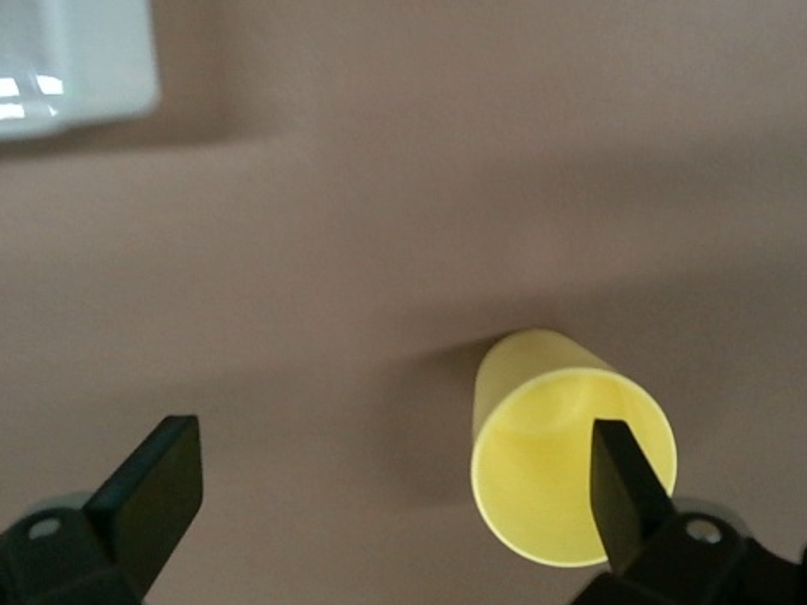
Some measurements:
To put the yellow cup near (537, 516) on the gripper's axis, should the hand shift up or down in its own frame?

down

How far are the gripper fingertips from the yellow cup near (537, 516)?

approximately 4.9 inches

